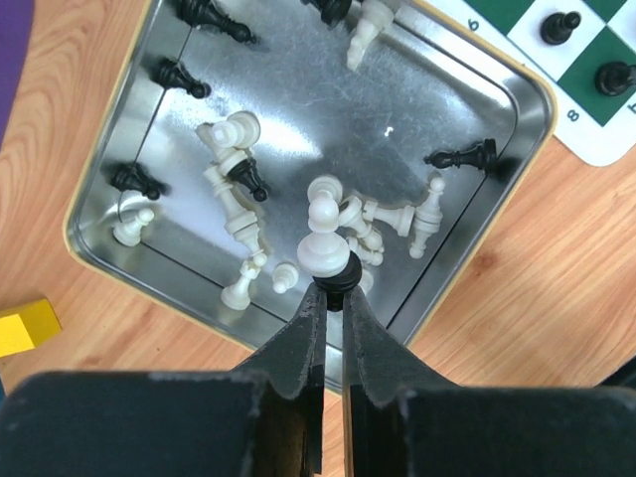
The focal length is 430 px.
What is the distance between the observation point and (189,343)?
11.50 inches

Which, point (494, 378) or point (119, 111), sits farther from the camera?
point (494, 378)

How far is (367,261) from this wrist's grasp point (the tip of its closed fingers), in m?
0.10

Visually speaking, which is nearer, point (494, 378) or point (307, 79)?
point (307, 79)

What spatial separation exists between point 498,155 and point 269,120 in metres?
0.13

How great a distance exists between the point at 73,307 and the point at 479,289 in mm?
266

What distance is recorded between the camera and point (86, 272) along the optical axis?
0.29 meters

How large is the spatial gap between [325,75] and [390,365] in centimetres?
19.4

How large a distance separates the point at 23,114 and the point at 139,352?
0.16 metres

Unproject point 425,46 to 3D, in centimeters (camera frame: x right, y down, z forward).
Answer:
(5.8, -10.3, 22.7)

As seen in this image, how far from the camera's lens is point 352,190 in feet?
0.82

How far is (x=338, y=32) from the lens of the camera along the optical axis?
0.756 feet

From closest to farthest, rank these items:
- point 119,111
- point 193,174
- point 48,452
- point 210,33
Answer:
point 48,452
point 119,111
point 210,33
point 193,174

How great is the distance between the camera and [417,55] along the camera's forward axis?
0.23 m

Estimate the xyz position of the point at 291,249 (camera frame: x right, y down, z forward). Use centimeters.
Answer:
(-1.6, 0.7, 26.4)

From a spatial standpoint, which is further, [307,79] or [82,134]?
[82,134]

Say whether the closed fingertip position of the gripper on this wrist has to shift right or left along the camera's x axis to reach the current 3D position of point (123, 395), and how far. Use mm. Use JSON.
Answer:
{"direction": "left", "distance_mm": 22}

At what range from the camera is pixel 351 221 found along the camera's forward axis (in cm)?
23.7

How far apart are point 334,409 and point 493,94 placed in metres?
0.20

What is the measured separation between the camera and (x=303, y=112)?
24.3 cm

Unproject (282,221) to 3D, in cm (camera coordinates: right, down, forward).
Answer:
(-2.1, -1.0, 26.0)

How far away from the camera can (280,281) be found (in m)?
0.25

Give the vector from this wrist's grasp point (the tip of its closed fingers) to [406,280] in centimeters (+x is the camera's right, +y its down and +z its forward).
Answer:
(4.8, 0.7, 11.1)

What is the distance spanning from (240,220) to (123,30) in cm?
12.5

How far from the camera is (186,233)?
0.886 ft

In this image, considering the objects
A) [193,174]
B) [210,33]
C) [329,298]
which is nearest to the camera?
[329,298]

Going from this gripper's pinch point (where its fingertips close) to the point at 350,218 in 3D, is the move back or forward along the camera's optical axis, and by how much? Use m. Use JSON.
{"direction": "forward", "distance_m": 0.087}
